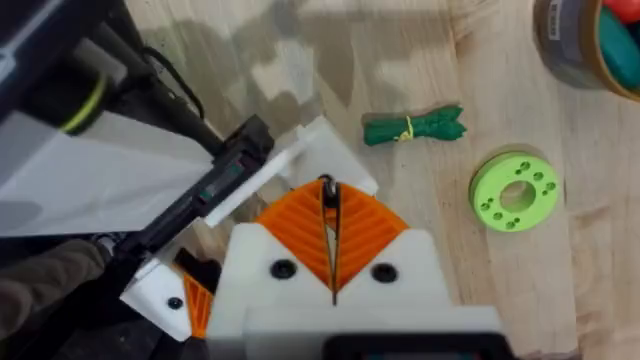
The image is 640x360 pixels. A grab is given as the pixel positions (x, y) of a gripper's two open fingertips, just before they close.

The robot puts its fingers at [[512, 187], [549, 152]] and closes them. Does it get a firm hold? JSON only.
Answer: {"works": true}

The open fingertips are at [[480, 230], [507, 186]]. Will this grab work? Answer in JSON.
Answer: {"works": true}

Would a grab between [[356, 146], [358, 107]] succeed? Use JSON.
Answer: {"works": false, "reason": "off_balance"}

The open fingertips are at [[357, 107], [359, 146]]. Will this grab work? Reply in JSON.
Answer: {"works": false, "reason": "off_balance"}

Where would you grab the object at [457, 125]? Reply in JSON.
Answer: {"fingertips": [[409, 144], [411, 105]]}

